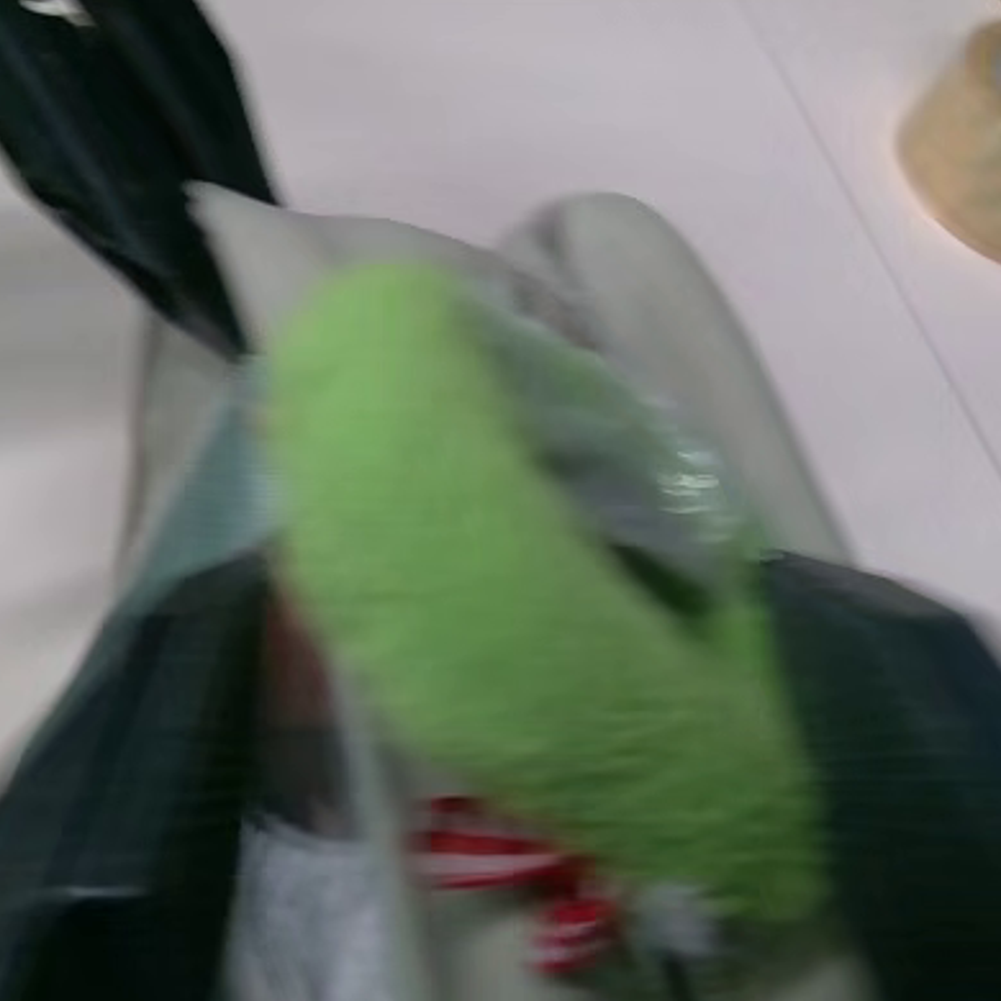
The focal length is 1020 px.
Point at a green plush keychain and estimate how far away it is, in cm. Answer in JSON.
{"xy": [604, 704], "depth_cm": 8.1}
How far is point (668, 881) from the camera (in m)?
0.083
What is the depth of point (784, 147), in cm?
41.9
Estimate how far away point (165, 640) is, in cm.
7.9
